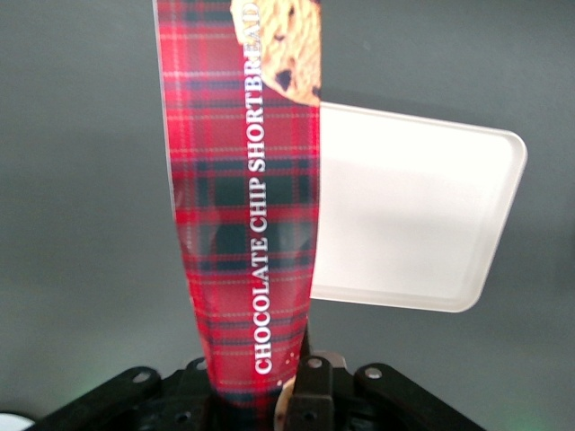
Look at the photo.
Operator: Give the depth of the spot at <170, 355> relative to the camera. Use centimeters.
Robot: 53.5 centimetres.
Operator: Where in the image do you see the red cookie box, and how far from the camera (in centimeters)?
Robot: <248, 189>, 8.3 centimetres
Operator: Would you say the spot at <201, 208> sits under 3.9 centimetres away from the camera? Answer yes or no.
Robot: No.
